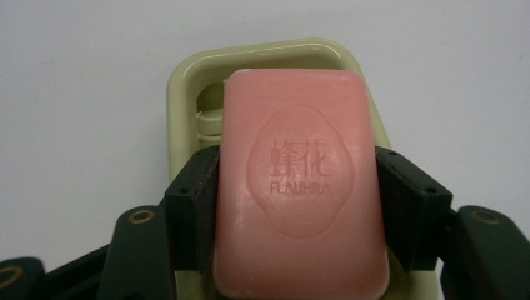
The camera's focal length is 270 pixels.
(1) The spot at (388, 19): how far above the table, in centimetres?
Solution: about 0.0 cm
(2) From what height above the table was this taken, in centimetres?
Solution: about 12.8 cm
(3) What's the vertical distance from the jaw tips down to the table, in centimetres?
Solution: about 2.0 cm
